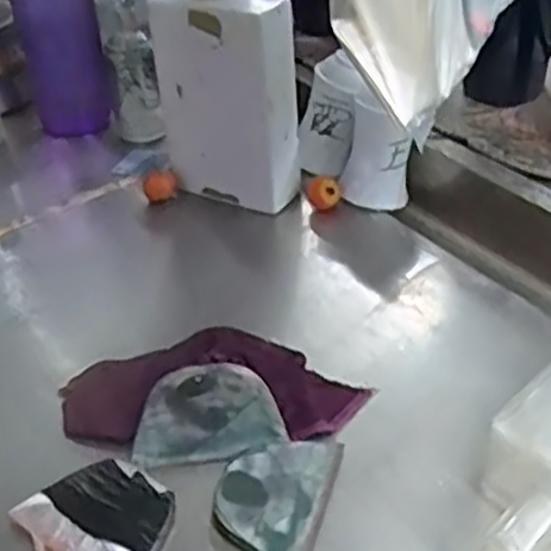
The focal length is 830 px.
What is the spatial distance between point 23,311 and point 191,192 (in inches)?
7.01

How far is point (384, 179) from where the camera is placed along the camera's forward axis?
0.68m

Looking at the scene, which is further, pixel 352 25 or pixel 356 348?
pixel 356 348

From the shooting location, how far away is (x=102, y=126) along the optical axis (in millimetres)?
836

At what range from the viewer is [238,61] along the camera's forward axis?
24.35 inches

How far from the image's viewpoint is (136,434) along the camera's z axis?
48.9 centimetres

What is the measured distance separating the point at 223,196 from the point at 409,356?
0.23 m

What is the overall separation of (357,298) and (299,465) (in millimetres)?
161

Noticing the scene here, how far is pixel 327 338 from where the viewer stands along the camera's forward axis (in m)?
0.57

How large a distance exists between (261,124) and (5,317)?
0.24m

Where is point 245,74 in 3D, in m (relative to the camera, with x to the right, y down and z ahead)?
(-0.023, -0.152, 0.623)

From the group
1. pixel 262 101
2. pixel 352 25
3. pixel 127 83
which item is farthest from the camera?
pixel 127 83

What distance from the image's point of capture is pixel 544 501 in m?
0.41

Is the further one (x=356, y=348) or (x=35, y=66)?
(x=35, y=66)

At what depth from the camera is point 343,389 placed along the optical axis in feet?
1.70

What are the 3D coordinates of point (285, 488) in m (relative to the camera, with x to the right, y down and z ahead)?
(0.005, 0.113, 0.454)

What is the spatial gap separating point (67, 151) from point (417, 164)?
337mm

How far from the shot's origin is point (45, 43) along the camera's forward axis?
800 millimetres

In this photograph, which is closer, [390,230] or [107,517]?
[107,517]

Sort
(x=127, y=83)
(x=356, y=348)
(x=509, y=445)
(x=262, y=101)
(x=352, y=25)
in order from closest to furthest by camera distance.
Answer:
(x=509, y=445), (x=352, y=25), (x=356, y=348), (x=262, y=101), (x=127, y=83)

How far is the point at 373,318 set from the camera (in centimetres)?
57.5

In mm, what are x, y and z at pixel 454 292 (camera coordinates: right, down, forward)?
(129, 12, 602)

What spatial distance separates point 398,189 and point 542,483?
32.1 centimetres
